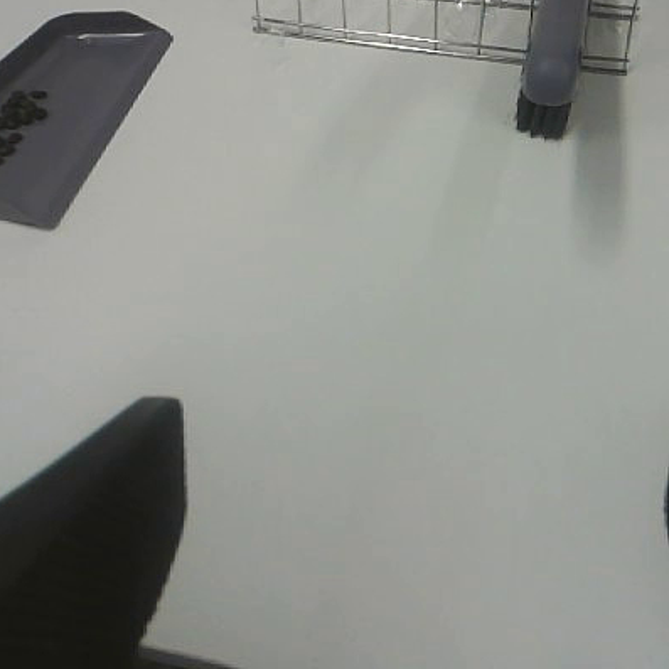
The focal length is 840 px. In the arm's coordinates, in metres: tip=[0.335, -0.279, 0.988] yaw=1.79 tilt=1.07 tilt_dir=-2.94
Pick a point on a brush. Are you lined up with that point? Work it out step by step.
Brush: pixel (560, 2)
Where the gripper would land, going straight down: below the picture
Offset right in the picture ≈ 0.092 m
Offset up in the picture ≈ 0.375 m
Picture right, in the arm's axes = (cos(yaw), sin(yaw)) = (cos(1.79), sin(1.79)) = (-0.217, 0.976)
Picture up, in the arm's axes = (-sin(yaw), cos(yaw)) = (-0.976, -0.217)
Move = offset right × picture right + offset up × picture up = 0.092 × (-0.217, 0.976) + 0.375 × (-0.976, -0.217) = (-0.386, 0.008) m
Target = tip + move = (0.335, -0.279) + (-0.386, 0.008) = (-0.051, -0.271) m
Distance to move = √((-0.386)² + 0.008²) = 0.386 m
Lined up (within 0.02 m)? 0.386 ≥ 0.02, so no
